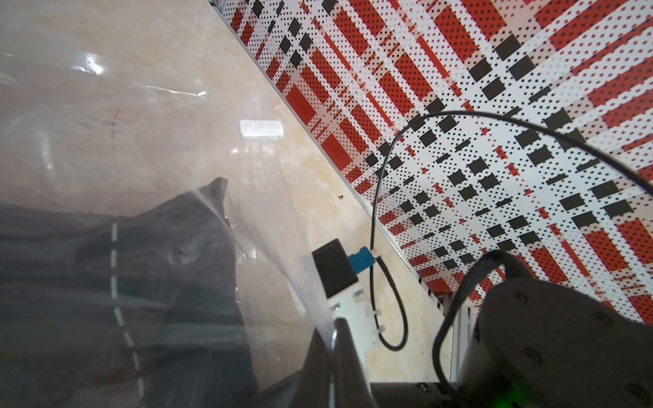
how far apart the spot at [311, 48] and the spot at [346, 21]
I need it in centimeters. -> 7.2 cm
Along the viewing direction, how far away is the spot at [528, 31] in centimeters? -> 27.5 cm
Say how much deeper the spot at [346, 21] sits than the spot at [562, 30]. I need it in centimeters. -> 9.8 cm
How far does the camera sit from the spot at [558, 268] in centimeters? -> 36.4 cm
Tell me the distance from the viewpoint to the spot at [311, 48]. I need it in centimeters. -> 40.2 cm
